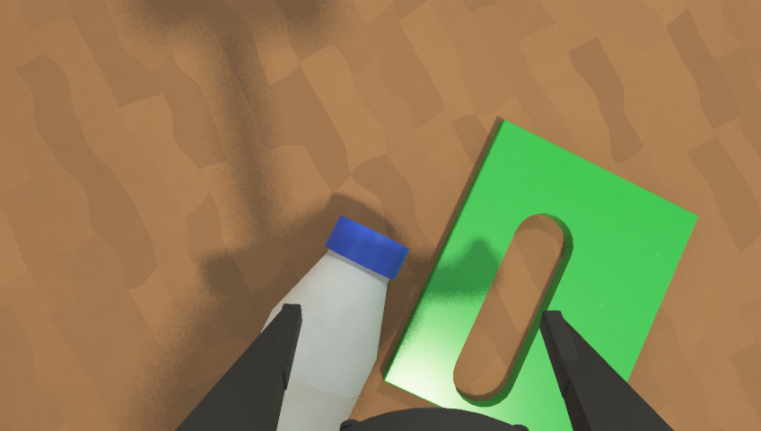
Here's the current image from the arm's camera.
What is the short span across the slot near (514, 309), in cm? roughly 3cm
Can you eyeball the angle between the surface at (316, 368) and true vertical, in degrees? roughly 87 degrees
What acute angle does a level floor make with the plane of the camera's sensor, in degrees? roughly 5 degrees
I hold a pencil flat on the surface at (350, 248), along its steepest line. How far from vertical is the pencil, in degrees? roughly 66 degrees
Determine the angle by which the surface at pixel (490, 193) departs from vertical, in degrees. roughly 90 degrees
